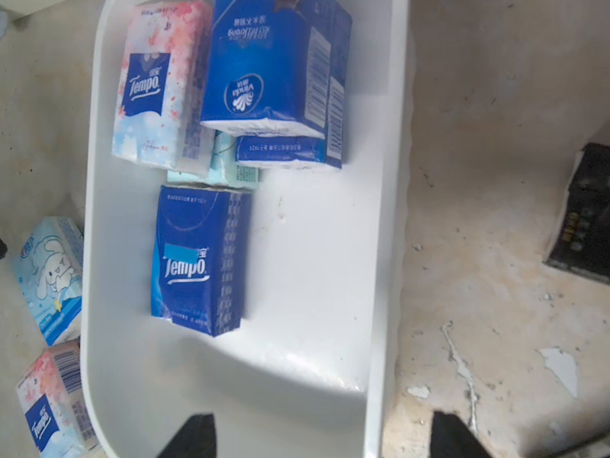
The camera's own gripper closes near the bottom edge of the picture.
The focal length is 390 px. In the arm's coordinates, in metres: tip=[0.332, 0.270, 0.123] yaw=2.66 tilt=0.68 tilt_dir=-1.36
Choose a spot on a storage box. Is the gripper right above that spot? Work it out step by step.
Storage box: pixel (308, 295)
Spot straight below the gripper: (369, 377)
Error right in the picture ≈ -0.054 m
Error up in the picture ≈ 0.016 m
Picture right, in the arm's axes = (cos(yaw), sin(yaw)) = (cos(2.66), sin(2.66)) = (-0.886, 0.463)
Picture up, in the arm's axes = (-sin(yaw), cos(yaw)) = (-0.463, -0.886)
Move = error right × picture right + error up × picture up = -0.054 × (-0.886, 0.463) + 0.016 × (-0.463, -0.886) = (0.040, -0.039) m
New position = tip + move = (0.332, 0.270) + (0.040, -0.039) = (0.372, 0.231) m
Distance to move = √(0.040² + (-0.039)²) = 0.056 m
Lined up (within 0.02 m)? 0.056 ≥ 0.02, so no
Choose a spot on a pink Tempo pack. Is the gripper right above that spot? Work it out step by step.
Pink Tempo pack: pixel (157, 84)
Spot straight below the gripper: (369, 377)
Error right in the picture ≈ -0.100 m
Error up in the picture ≈ 0.111 m
Picture right, in the arm's axes = (cos(yaw), sin(yaw)) = (cos(2.66), sin(2.66)) = (-0.886, 0.463)
Picture up, in the arm's axes = (-sin(yaw), cos(yaw)) = (-0.463, -0.886)
Move = error right × picture right + error up × picture up = -0.100 × (-0.886, 0.463) + 0.111 × (-0.463, -0.886) = (0.037, -0.145) m
New position = tip + move = (0.332, 0.270) + (0.037, -0.145) = (0.369, 0.125) m
Distance to move = √(0.037² + (-0.145)²) = 0.150 m
Lined up (within 0.02 m)? 0.150 ≥ 0.02, so no
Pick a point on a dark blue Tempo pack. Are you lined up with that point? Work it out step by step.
Dark blue Tempo pack: pixel (200, 260)
Spot straight below the gripper: (369, 377)
Error right in the picture ≈ -0.103 m
Error up in the picture ≈ 0.033 m
Picture right, in the arm's axes = (cos(yaw), sin(yaw)) = (cos(2.66), sin(2.66)) = (-0.886, 0.463)
Picture up, in the arm's axes = (-sin(yaw), cos(yaw)) = (-0.463, -0.886)
Move = error right × picture right + error up × picture up = -0.103 × (-0.886, 0.463) + 0.033 × (-0.463, -0.886) = (0.076, -0.077) m
New position = tip + move = (0.332, 0.270) + (0.076, -0.077) = (0.408, 0.193) m
Distance to move = √(0.076² + (-0.077)²) = 0.108 m
Lined up (within 0.02 m)? 0.108 ≥ 0.02, so no
